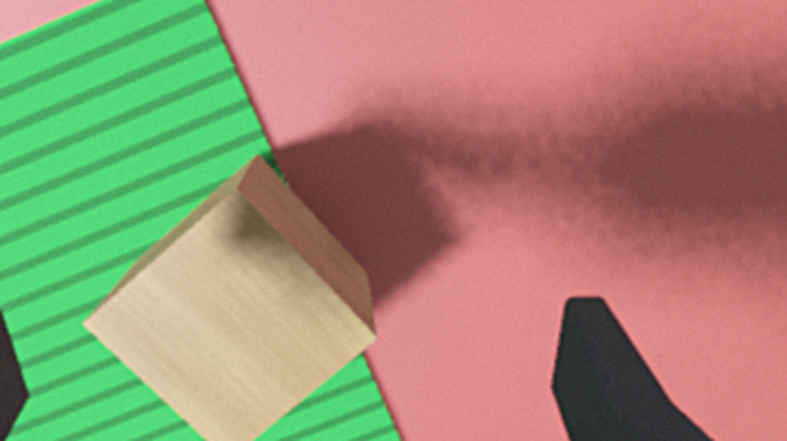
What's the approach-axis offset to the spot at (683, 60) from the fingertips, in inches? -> Something like 4.1 in.
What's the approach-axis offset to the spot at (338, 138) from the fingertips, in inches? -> Something like 3.8 in.
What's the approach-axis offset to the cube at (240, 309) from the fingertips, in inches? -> Something like 1.7 in.
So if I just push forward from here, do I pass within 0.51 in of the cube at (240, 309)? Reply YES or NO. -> NO
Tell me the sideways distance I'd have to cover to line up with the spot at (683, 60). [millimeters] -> Approximately 96 mm right.
